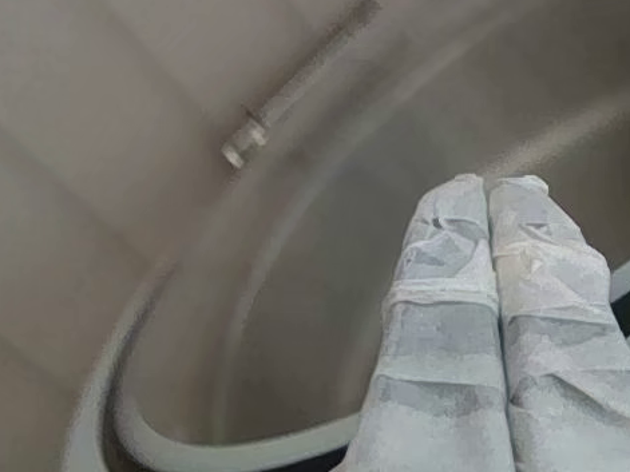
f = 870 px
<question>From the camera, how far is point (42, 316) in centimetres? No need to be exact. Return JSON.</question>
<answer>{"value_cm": 46}</answer>
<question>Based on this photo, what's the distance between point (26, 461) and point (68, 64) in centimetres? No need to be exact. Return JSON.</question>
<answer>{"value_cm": 21}</answer>
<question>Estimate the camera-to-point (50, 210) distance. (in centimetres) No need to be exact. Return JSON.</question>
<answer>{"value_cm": 45}</answer>
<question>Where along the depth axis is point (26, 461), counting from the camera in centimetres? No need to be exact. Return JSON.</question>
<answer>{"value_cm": 47}</answer>
